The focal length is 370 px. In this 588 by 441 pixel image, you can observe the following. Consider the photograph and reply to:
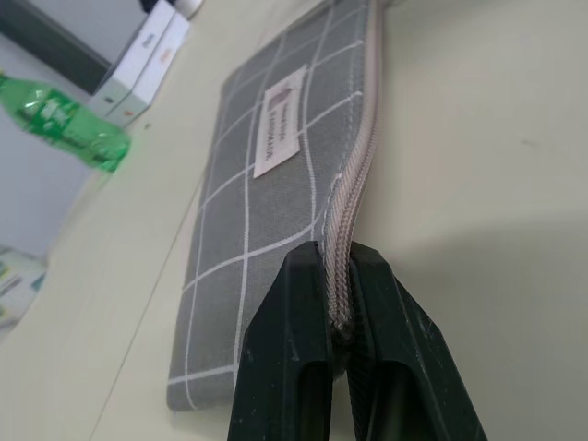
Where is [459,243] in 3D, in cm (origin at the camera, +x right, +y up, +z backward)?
(4.4, -0.6, -9.6)

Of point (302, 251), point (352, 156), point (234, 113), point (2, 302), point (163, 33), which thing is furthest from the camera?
point (163, 33)

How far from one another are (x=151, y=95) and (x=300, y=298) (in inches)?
18.64

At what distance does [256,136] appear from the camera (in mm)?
174

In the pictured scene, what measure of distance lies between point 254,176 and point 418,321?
0.348ft

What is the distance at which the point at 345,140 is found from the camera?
122 millimetres

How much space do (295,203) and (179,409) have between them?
9.3 cm

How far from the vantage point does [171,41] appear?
0.504 metres

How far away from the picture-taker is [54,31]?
71.6 centimetres

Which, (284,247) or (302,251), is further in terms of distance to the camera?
(284,247)

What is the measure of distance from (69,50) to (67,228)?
18.95 inches

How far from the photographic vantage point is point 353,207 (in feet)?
0.311

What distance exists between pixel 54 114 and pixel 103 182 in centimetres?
9.3

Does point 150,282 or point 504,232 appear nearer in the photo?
point 504,232

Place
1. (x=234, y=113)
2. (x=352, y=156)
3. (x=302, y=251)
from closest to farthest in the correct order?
1. (x=302, y=251)
2. (x=352, y=156)
3. (x=234, y=113)

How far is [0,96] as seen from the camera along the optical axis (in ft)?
1.209

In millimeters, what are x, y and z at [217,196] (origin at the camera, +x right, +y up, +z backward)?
(-37, 11, -178)

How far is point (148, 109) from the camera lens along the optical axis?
0.467 meters

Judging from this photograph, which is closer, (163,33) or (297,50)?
(297,50)

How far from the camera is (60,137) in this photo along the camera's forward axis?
393 millimetres

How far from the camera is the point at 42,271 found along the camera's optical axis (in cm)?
42.3

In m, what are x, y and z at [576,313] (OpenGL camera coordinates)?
(0.058, -0.019, -0.074)

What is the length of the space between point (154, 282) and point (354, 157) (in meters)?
0.168
